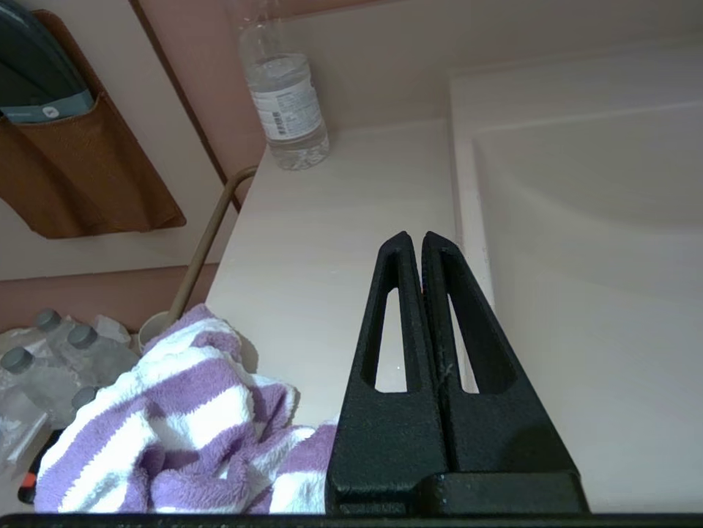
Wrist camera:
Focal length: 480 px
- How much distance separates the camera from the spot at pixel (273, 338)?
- 15.0 inches.
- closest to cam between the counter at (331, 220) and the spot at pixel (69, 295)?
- The counter at (331, 220).
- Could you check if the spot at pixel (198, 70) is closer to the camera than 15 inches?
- No.
